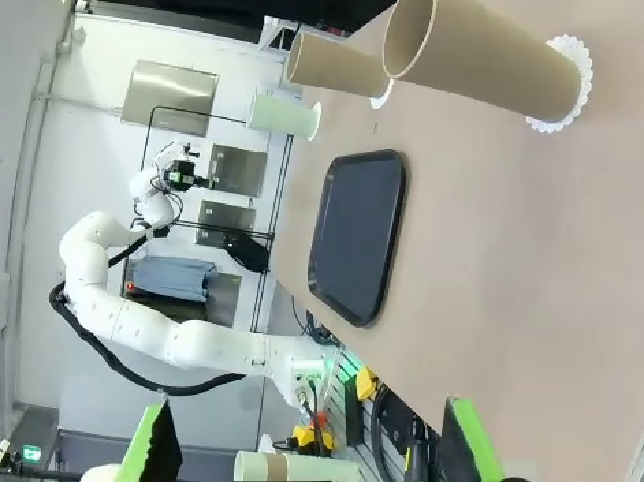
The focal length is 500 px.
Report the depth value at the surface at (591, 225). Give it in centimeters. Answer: 35.1 cm, roughly.
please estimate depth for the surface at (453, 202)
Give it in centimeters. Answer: 55.1 cm, roughly.
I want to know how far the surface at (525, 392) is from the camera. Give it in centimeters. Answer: Maybe 38.7 cm.
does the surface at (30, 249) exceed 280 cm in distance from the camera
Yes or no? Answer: yes
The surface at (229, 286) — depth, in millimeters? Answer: It's roughly 4646 mm from the lens.
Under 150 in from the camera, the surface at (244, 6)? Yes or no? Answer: yes
